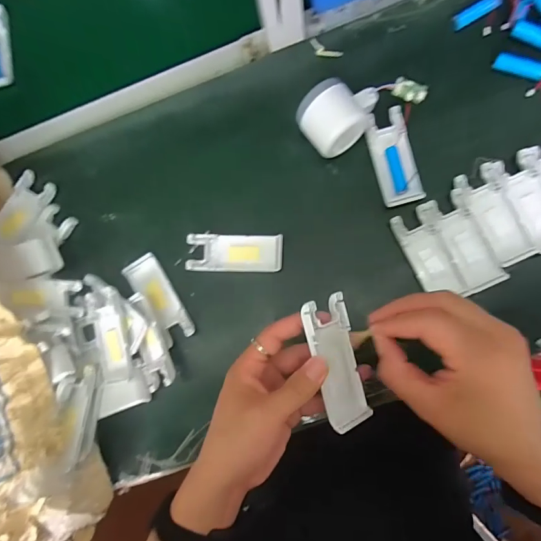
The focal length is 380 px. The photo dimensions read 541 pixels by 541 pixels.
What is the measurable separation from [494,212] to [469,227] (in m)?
0.031

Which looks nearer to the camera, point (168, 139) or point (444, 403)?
point (444, 403)

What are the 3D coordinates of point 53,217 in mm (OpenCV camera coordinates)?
(-261, -62, 480)

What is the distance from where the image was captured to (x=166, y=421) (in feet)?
1.416

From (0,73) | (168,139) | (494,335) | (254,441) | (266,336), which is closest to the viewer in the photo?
(494,335)

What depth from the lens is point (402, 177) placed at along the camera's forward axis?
40.8 cm

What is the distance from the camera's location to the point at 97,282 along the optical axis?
17.66 inches

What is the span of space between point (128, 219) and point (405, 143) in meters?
0.322

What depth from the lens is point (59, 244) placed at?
1.534 ft

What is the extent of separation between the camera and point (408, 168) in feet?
1.348

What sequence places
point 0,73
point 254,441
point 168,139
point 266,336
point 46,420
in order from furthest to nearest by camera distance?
point 0,73
point 168,139
point 46,420
point 266,336
point 254,441

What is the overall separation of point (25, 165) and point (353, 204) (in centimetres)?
39.5

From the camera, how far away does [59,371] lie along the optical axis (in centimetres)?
40.9

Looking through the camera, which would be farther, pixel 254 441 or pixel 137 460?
pixel 137 460

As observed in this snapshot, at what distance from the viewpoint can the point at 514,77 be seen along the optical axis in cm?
41.7

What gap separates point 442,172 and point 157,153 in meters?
0.314

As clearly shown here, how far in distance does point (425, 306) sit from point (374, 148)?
0.233 m

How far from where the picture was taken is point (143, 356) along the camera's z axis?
431mm

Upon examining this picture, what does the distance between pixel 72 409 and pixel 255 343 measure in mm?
239

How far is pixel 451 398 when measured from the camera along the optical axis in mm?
234

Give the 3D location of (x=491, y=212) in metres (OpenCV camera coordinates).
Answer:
(0.232, -0.059, 0.396)

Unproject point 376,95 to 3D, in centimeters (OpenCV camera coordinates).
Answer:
(11.3, -18.3, 41.4)

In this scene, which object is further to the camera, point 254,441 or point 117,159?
point 117,159
